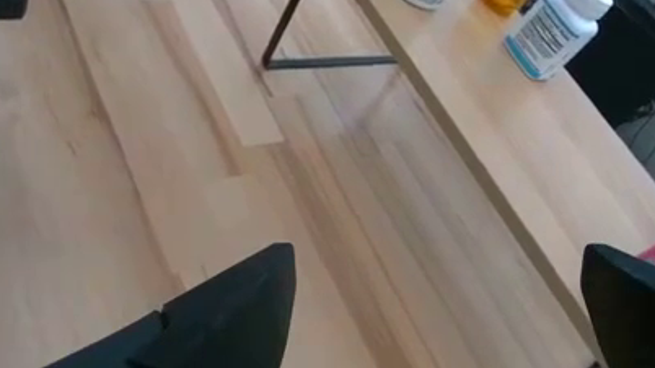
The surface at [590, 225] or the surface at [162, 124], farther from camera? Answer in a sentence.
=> Of the surface at [590, 225] and the surface at [162, 124], the one sitting further away is the surface at [162, 124].
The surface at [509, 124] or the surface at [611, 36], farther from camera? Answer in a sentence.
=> Of the surface at [509, 124] and the surface at [611, 36], the one sitting further away is the surface at [611, 36].
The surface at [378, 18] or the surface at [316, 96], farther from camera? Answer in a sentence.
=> Of the surface at [378, 18] and the surface at [316, 96], the one sitting further away is the surface at [316, 96].
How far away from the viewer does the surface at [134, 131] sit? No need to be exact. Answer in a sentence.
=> Measured from the camera, the surface at [134, 131] is 42 cm away.
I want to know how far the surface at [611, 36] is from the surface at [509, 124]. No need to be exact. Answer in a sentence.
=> The surface at [509, 124] lies at a distance from the surface at [611, 36] of about 210 cm.
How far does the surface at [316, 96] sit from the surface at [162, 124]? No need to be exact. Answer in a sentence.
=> The distance separating the surface at [162, 124] and the surface at [316, 96] is roughly 16 cm.
